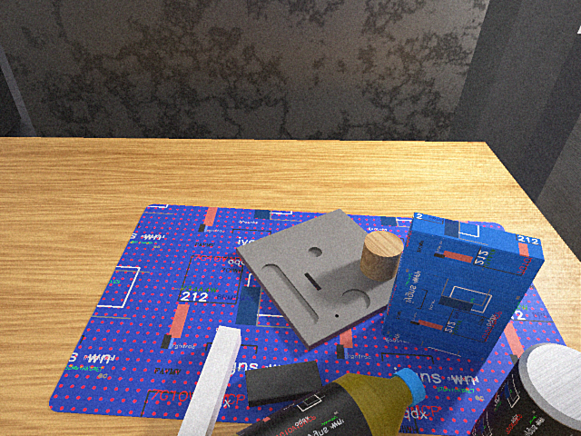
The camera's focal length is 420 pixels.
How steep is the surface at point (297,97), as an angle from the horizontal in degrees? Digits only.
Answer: 90
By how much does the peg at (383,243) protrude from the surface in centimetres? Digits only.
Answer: 4.1
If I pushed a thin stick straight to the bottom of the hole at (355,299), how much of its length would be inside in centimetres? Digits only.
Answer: 0.3
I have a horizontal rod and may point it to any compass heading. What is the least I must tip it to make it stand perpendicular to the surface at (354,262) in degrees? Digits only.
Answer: 90
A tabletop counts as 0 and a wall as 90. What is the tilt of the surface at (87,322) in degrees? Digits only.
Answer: 5
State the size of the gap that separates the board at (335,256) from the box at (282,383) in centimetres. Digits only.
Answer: 1.8
